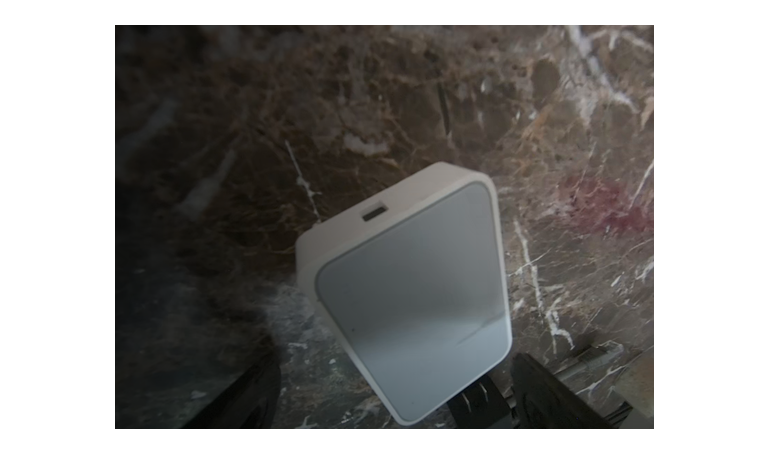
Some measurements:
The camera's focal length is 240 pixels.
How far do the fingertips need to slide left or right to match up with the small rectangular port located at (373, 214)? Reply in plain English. Roughly 0.6 centimeters to the left.
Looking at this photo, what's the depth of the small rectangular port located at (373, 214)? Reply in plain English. Somewhere near 7.5 centimeters.
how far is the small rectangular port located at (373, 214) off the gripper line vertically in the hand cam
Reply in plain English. 6.0 centimeters up.
